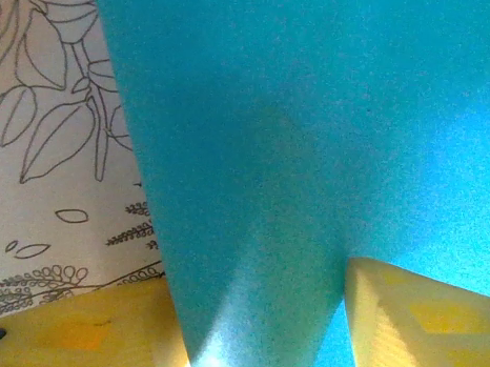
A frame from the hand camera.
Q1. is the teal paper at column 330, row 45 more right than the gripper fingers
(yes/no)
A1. Yes

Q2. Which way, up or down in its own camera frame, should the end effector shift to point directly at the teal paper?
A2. Going by the hand-eye camera, the hand must shift toward the teal paper up.

